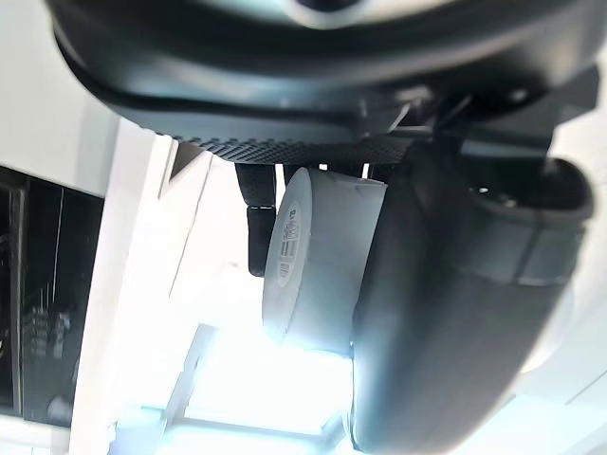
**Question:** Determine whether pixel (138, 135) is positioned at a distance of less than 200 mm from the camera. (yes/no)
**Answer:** No.

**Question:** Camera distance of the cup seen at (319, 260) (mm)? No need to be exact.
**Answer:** 80

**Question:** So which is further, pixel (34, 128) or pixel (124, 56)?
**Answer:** pixel (34, 128)

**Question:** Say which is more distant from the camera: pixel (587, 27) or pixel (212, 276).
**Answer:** pixel (212, 276)

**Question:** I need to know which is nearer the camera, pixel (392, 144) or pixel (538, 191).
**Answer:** pixel (538, 191)

